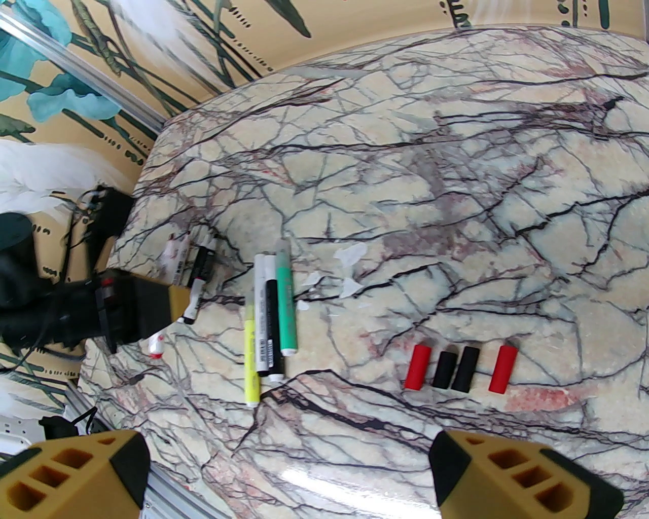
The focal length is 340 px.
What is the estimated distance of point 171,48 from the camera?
1.890 ft

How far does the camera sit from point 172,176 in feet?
2.103

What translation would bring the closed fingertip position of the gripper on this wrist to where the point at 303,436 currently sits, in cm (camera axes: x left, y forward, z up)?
(-0.9, 21.5, -12.1)

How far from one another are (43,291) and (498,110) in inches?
19.26

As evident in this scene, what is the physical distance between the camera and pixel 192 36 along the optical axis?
0.537 m

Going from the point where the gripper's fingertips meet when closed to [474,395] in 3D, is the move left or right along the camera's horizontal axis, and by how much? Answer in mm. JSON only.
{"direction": "right", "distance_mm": 147}

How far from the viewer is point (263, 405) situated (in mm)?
344

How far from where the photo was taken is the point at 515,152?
277mm

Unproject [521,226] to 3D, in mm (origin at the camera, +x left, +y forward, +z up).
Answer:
(-209, 255, 33)

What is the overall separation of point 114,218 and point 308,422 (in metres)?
0.266

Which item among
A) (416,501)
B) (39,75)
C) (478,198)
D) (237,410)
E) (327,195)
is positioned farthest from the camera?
(39,75)

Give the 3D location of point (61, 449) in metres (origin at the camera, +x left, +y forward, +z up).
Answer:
(0.062, 0.064, -0.050)

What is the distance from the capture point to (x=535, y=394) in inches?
7.96

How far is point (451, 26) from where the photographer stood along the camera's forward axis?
39.3cm

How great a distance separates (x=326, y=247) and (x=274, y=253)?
0.071 m

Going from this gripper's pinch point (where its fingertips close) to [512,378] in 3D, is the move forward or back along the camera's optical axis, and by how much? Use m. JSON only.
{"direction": "forward", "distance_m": 0.129}

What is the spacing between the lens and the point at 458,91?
33.9cm

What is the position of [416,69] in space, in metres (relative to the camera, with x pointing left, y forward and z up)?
(-0.169, 0.388, 0.266)

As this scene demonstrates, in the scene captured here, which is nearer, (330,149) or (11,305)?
(11,305)

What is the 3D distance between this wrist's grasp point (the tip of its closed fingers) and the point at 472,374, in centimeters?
20.6

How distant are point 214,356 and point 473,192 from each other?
350 mm

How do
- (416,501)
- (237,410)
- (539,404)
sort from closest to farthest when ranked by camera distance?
(539,404) → (416,501) → (237,410)

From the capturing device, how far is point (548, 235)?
0.777 ft

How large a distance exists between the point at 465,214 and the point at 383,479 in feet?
0.840

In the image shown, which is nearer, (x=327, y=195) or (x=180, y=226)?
(x=327, y=195)

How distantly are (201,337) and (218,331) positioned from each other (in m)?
0.032

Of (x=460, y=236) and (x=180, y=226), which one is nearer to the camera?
(x=460, y=236)
